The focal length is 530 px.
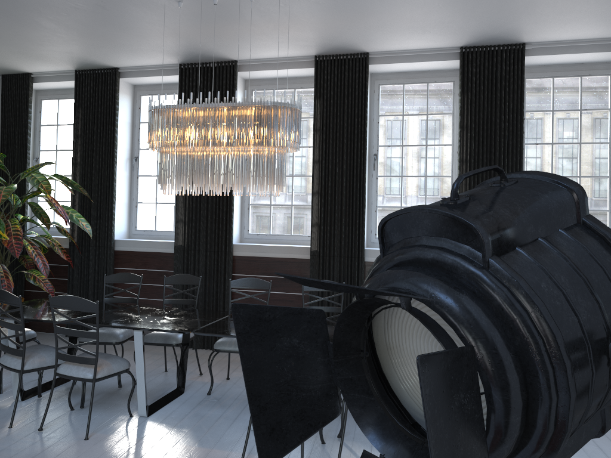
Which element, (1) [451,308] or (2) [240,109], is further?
(2) [240,109]

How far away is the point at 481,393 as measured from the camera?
1.75 ft

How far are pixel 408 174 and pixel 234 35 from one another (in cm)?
239

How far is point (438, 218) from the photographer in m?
0.60

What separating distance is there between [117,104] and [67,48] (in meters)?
0.88

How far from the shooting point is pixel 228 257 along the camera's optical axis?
5.99 metres

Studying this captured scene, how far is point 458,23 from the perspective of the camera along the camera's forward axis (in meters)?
4.75

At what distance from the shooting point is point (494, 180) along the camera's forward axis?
751 millimetres

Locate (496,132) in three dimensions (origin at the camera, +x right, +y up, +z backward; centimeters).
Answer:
(191, 75, -527)

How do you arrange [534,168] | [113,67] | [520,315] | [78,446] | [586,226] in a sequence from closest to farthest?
[520,315] < [586,226] < [78,446] < [534,168] < [113,67]

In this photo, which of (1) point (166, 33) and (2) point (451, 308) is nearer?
(2) point (451, 308)

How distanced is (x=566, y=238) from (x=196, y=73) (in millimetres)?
5967

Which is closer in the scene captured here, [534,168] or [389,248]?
[389,248]

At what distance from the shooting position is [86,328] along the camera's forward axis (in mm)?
6439

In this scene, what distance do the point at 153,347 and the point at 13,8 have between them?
12.3 ft

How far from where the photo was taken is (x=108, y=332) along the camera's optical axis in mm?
4692

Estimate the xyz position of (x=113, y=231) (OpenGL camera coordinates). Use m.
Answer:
(-2.33, -0.29, -6.40)

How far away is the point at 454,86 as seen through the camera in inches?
228

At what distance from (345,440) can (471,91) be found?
3575 millimetres

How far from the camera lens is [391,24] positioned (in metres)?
4.81

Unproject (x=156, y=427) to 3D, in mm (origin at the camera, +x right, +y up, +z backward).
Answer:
(-1062, -1566, -3771)

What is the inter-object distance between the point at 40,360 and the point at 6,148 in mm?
4009

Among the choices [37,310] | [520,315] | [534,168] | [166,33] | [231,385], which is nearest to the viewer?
[520,315]
